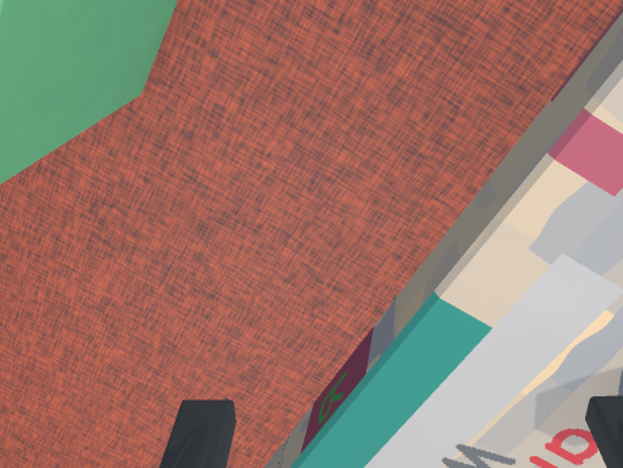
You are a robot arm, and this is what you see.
Measured from the camera, the spot at <54, 85> is 60 cm away.
In camera coordinates, the spot at <433, 179> has a depth of 85 cm.
From where the picture was taken, the spot at <592, 456> is about 20 cm away.
Of the two, the spot at <568, 2> and the spot at <64, 402>, the one nearest the camera is the spot at <568, 2>.
